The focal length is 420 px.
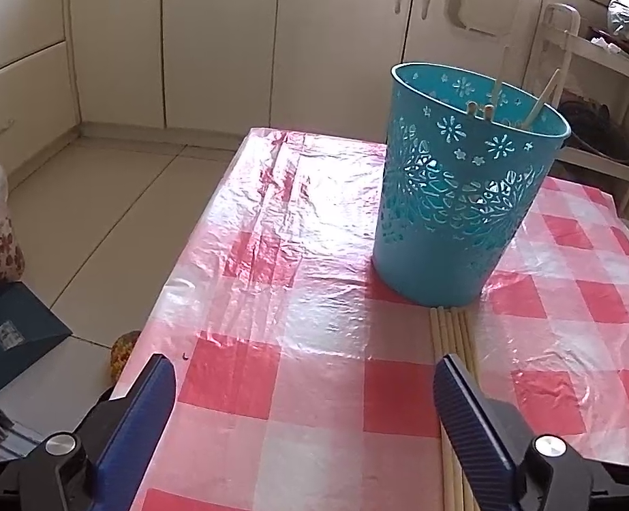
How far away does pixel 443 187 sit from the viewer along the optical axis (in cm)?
26.6

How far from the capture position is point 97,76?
127.9cm

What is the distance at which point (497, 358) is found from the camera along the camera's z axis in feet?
0.997

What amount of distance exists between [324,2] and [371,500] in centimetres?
120.6

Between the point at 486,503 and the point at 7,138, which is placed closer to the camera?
the point at 486,503

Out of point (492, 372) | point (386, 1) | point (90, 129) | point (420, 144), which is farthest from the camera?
point (90, 129)

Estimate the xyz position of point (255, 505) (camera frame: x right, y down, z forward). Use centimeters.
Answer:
(-3.1, 13.7, 19.9)

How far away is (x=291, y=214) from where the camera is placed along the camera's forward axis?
0.411 m

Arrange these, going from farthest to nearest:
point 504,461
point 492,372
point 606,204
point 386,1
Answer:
point 386,1
point 606,204
point 492,372
point 504,461

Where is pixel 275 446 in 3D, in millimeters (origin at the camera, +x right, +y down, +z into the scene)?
(-22, 114, 231)

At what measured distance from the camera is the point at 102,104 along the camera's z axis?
1.354 meters

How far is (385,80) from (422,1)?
0.903 ft

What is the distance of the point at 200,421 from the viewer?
0.770 ft

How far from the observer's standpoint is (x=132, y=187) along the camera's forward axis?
4.035 ft

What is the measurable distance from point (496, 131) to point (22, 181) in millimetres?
1481

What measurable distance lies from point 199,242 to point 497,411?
1.012 ft

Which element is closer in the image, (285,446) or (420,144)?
(285,446)

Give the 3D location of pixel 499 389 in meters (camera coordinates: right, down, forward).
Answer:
(0.137, 0.099, 0.279)

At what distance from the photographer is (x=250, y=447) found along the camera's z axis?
0.228 metres

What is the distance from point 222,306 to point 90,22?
1.384 m

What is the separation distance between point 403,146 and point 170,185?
1.120 meters

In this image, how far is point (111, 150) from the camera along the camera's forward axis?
1399mm

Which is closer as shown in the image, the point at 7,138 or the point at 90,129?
the point at 7,138
